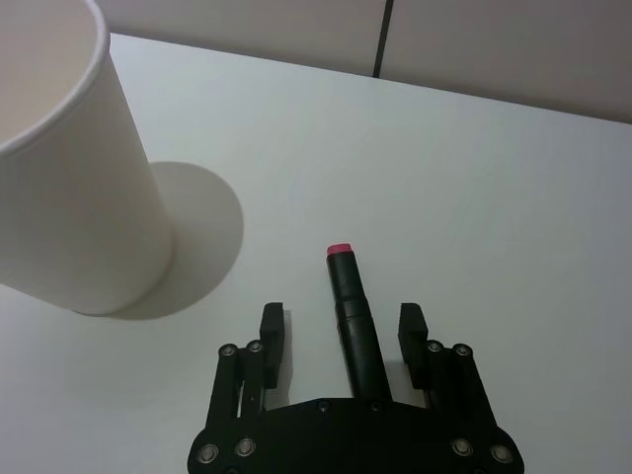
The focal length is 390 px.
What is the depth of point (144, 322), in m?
0.181
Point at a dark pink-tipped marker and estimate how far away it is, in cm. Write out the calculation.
Pixel: (347, 286)
Edge pixels: (338, 329), (372, 320)
Size in pixels = sqrt((372 - 338)^2 + (329 - 320)^2) = 35 px
True size: about 1.6 cm
Distance = focal length * true size / size in pixels = 390 * 1.6 / 35 = 17.8 cm
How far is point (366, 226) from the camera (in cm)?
21.1
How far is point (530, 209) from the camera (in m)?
0.220
